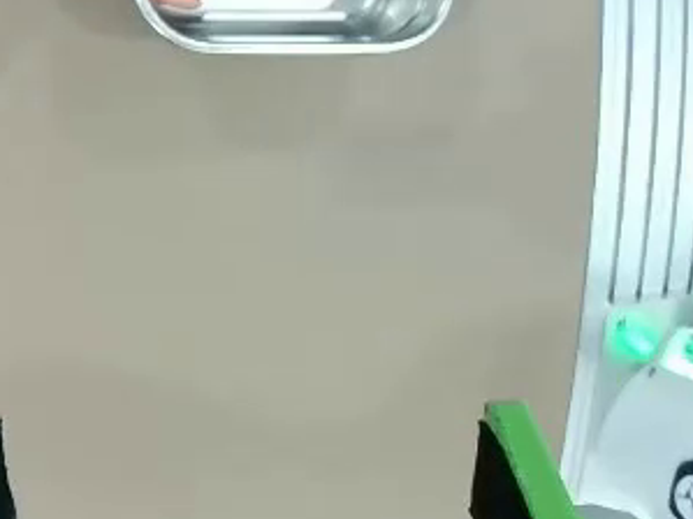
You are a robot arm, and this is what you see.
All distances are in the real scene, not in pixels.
So how far is point (619,330) from point (144,404)? Around 16.9 in.
So how far is point (467,258) from point (232,8)? Around 6.6 in.
So how far is point (96,244) from point (566,142)? Around 9.4 in.
